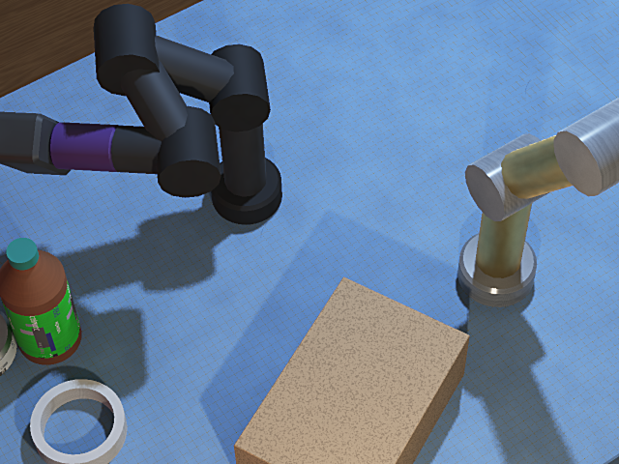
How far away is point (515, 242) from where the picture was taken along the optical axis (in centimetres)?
151.7

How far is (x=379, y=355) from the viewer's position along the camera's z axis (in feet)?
4.802

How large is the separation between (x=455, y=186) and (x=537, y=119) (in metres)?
0.141

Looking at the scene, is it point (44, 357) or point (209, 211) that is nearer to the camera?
point (44, 357)

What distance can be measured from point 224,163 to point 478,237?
28.9 cm

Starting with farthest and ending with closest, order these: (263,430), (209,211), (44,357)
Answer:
(209,211)
(44,357)
(263,430)

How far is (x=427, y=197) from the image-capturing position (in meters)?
1.675

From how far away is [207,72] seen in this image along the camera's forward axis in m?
1.471

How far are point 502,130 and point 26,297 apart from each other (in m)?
0.606

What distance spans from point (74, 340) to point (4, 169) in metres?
0.264

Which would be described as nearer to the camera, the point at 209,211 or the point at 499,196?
the point at 499,196

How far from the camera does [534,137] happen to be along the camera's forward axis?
1.450 m

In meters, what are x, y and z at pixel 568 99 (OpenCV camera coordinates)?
(0.310, -0.159, 1.752)

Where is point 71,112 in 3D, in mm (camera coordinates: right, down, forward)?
(-286, -143, 1754)

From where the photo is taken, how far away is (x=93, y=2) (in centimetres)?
290.8

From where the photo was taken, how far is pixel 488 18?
182.7cm

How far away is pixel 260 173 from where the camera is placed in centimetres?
161.6

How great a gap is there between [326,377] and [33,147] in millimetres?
366

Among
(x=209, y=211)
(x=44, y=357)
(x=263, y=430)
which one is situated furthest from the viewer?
(x=209, y=211)

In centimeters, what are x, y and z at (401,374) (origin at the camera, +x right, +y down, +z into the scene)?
(9.2, 14.2, 145.1)

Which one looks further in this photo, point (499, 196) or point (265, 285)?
point (265, 285)

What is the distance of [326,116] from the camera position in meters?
1.744

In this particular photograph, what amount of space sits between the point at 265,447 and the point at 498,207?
32.6cm
